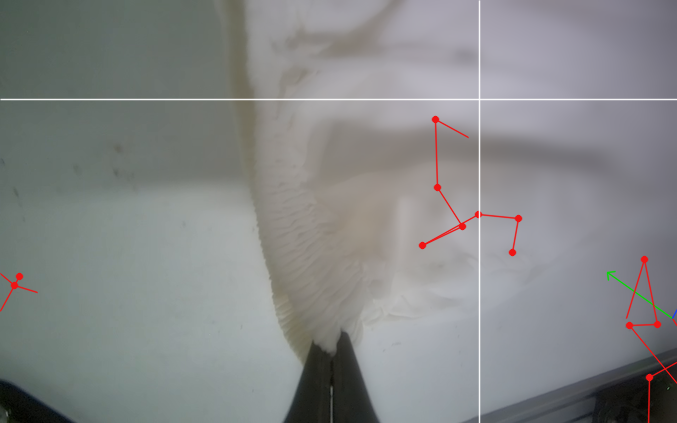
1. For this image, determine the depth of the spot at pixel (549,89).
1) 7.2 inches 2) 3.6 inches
1
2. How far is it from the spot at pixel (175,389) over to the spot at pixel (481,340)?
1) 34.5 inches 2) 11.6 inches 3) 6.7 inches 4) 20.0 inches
2
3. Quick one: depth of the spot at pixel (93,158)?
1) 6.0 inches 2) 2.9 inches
1
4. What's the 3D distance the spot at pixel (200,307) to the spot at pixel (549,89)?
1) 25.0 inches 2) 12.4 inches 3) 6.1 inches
2
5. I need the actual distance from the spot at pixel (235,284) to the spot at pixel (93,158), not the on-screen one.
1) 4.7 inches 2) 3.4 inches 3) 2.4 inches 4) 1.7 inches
1
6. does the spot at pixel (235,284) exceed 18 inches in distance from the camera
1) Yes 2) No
2
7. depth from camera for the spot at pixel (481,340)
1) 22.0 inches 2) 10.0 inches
2
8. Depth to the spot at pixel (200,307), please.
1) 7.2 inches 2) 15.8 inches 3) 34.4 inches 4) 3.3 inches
1
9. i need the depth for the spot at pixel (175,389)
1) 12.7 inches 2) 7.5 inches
2
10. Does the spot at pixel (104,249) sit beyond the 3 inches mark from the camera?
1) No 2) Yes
2
